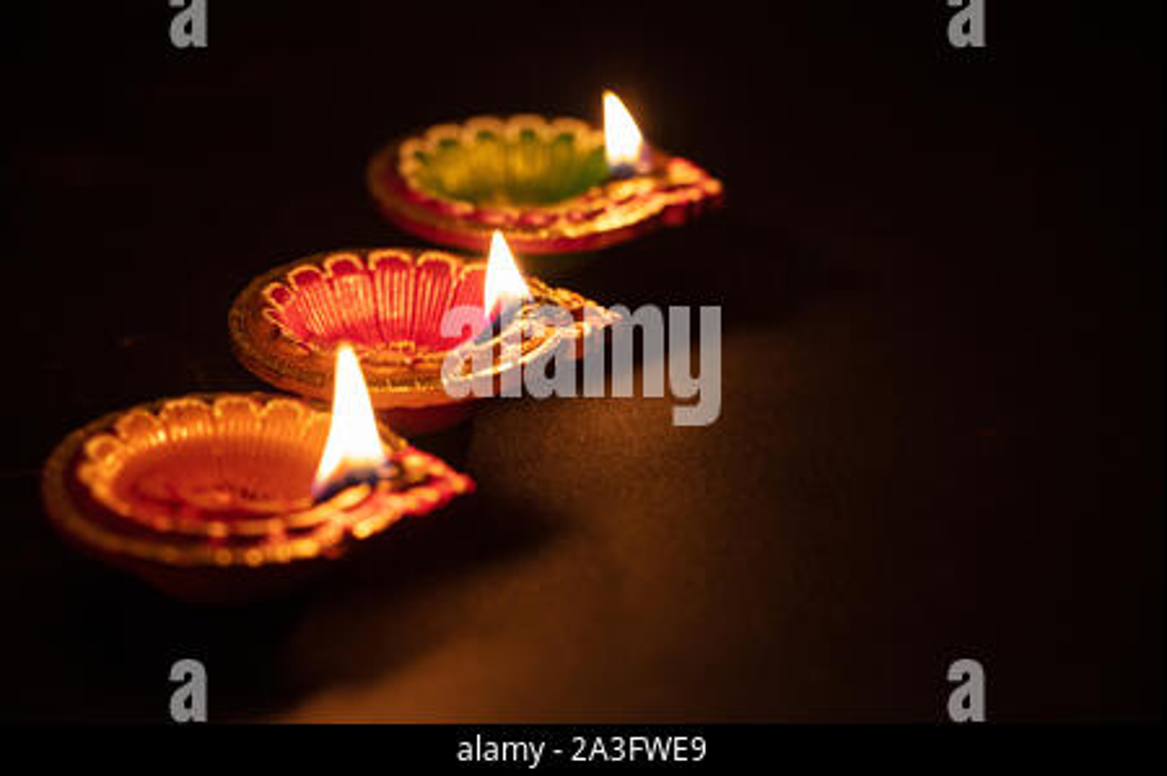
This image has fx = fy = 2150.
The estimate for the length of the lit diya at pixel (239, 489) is 75 mm.
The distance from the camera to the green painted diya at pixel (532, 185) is 519 mm.
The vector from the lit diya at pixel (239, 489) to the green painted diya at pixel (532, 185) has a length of 143 mm.
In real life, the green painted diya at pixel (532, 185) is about 81 mm long.
